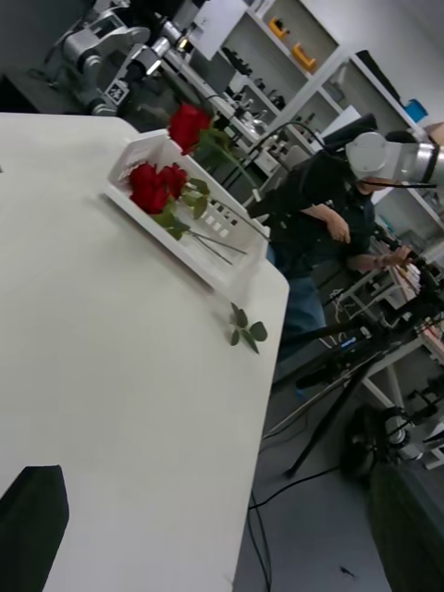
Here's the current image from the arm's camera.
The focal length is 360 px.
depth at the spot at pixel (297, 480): 1.8 metres
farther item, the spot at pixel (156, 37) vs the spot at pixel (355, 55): the spot at pixel (355, 55)
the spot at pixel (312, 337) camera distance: 1.6 metres
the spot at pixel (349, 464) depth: 2.1 metres
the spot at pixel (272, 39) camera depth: 5.0 metres
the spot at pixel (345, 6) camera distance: 4.8 metres
